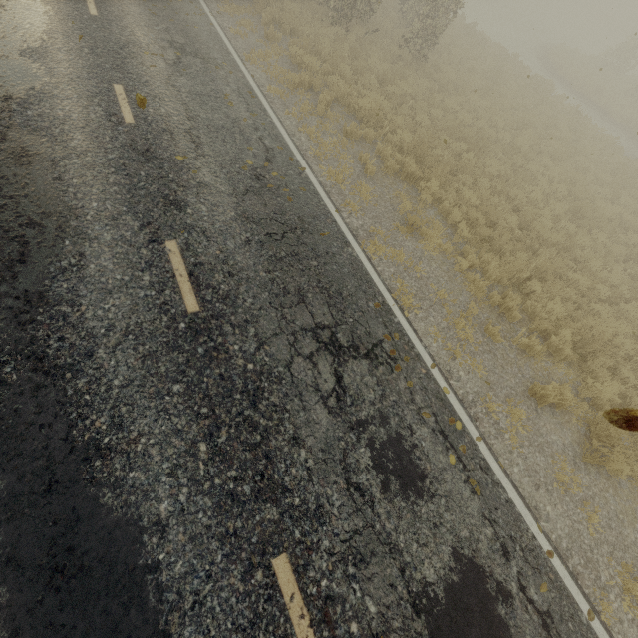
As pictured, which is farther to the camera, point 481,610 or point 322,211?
point 322,211

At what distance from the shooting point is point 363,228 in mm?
7633

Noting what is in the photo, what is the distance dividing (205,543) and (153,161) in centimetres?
671

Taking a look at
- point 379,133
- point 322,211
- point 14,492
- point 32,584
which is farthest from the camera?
point 379,133

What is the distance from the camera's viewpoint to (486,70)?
17.0m

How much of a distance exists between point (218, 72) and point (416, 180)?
256 inches

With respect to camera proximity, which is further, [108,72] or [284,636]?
[108,72]

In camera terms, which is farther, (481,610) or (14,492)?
(481,610)

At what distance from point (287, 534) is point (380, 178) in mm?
8609

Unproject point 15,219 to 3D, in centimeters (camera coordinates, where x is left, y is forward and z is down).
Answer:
(477, 502, -156)

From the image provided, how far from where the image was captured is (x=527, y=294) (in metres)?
8.45

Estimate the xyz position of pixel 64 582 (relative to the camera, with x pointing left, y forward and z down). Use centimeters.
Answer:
(252, 315, 261)

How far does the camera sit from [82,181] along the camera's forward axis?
18.7 feet

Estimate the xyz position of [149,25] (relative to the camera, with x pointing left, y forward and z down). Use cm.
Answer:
(497, 932, -858)

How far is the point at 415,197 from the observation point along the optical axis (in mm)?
9023

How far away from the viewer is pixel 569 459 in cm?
588

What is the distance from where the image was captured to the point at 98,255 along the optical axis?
16.6ft

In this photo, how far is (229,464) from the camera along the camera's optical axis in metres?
4.05

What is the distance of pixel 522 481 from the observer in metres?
5.32

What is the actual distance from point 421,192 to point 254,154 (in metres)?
4.58

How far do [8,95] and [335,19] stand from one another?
1306cm

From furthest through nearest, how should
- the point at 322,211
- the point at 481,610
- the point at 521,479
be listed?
1. the point at 322,211
2. the point at 521,479
3. the point at 481,610

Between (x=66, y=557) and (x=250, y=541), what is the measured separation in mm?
1842
